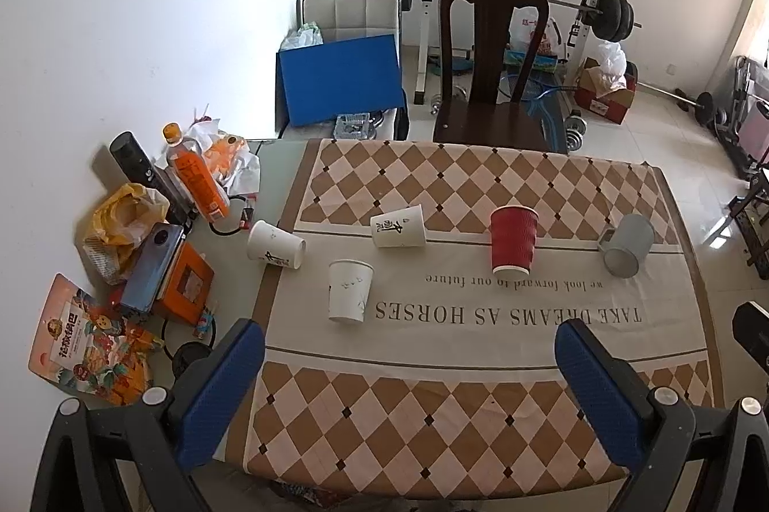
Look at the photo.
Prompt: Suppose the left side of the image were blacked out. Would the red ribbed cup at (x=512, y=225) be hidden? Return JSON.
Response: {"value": "no"}

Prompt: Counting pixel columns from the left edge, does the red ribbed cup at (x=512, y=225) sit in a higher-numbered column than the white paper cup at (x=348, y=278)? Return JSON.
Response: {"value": "yes"}

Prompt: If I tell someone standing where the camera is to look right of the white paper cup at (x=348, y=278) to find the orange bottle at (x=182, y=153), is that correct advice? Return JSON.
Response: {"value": "no"}

